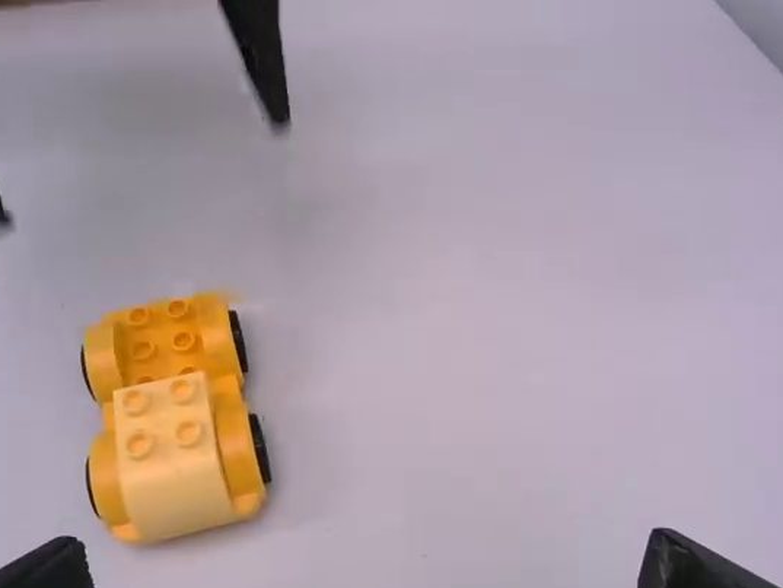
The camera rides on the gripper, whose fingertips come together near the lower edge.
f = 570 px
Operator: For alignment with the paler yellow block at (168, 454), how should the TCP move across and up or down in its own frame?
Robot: 2.5 inches to the left and 1.5 inches down
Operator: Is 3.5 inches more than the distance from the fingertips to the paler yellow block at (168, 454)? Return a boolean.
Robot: False
